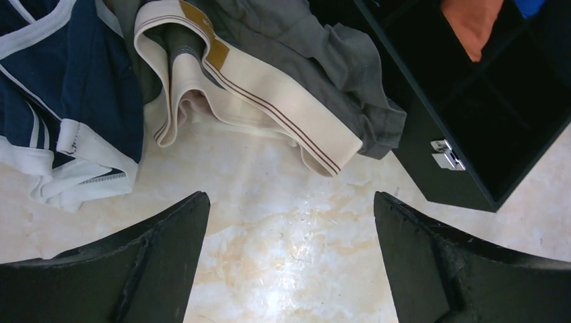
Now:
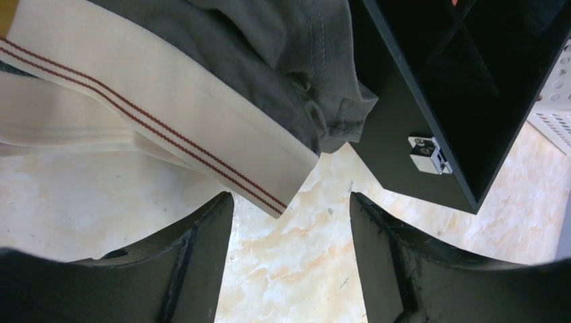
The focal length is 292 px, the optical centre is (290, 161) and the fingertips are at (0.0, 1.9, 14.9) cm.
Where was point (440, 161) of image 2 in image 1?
[453, 158]
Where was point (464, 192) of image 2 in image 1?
[480, 188]
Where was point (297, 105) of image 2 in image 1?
[353, 112]
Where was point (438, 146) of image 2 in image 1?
[450, 146]
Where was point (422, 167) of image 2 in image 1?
[441, 164]
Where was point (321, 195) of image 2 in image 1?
[371, 191]
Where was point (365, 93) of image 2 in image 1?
[395, 107]
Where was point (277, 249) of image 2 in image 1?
[335, 223]
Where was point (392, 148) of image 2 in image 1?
[422, 153]
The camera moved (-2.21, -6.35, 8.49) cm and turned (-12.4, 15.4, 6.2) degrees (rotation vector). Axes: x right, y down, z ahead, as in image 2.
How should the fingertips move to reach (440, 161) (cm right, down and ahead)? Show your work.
Same point in image 1: (453, 158)
Lens distortion: small
With the camera's turn undone = (453, 158) rotated by (12.4, -15.4, -6.2) degrees = (360, 85)
Parallax in x = 360 - 440 = -80 px
Pixels from centre = 360 - 290 = 70 px
Depth = (focal length × move right - pixels from centre × move ahead) / parallax = (292 × (-2.21) - 70 × 8.49) / (-80) = (-645.32 - 594.3) / (-80) = -1239.62 / (-80) = 15.5 cm
Right of the camera = (x - centre x) × depth / focal length = (440 - 290) × 15.5 / 292 = 8.0 cm
Down from the camera = (y - centre y) × depth / focal length = (161 - 161) × 15.5 / 292 = 0.0 cm
Offset = (right, down, depth) - fingertips = (8.0, 0.0, 15.5) - (0.0, 1.9, 14.9) = (8.0, -1.9, 0.6) cm
Between the fingers? no
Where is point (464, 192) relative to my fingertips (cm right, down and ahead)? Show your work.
Same point in image 1: (480, 188)
Lens distortion: small
With the camera's turn undone = (480, 188) rotated by (12.4, -15.4, -6.2) degrees = (382, 110)
Parallax in x = 382 - 464 = -82 px
Pixels from centre = 382 - 290 = 92 px
Depth = (focal length × move right - pixels from centre × move ahead) / parallax = (292 × (-2.21) - 92 × 8.49) / (-82) = (-645.32 - 781.08) / (-82) = -1426.4 / (-82) = 17.4 cm
Right of the camera = (x - centre x) × depth / focal length = (464 - 290) × 17.4 / 292 = 10.4 cm
Down from the camera = (y - centre y) × depth / focal length = (192 - 161) × 17.4 / 292 = 1.8 cm
Offset = (right, down, depth) - fingertips = (10.4, 1.8, 17.4) - (0.0, 1.9, 14.9) = (10.4, -0.1, 2.5) cm
Between the fingers? no
